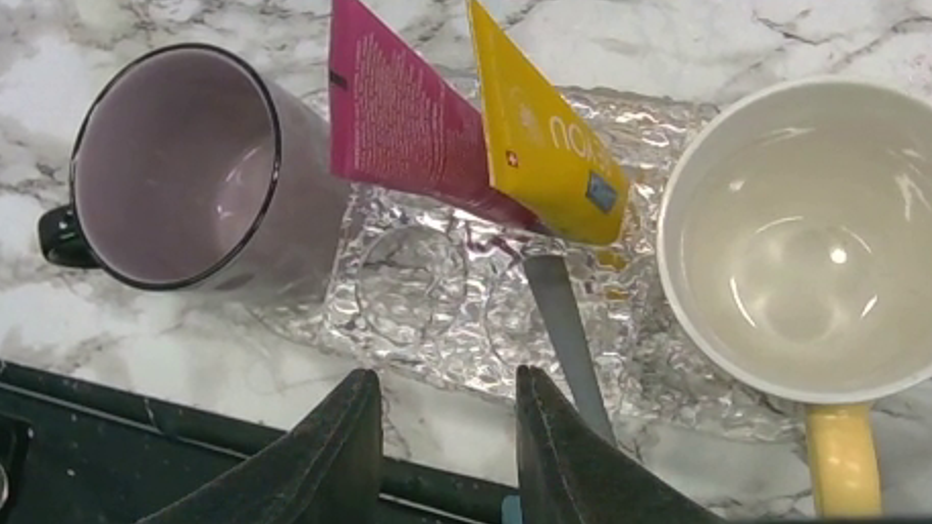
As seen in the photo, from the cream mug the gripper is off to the left.
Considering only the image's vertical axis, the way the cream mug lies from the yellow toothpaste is down.
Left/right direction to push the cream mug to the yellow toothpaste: left.
